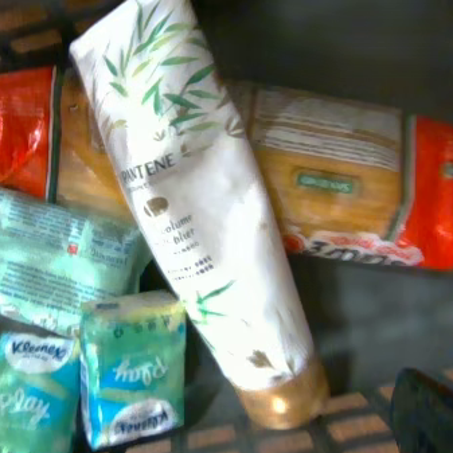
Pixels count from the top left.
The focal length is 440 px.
Which of the Pantene tube or the mint wipes packet located at x=31, y=262 could be slid right, as the camera sees it, without getting any closer to the other?
The Pantene tube.

To crop this photo so the Pantene tube stays in but the mint wipes packet located at x=31, y=262 is cut off, which side should I trim from, right or left?
Left.

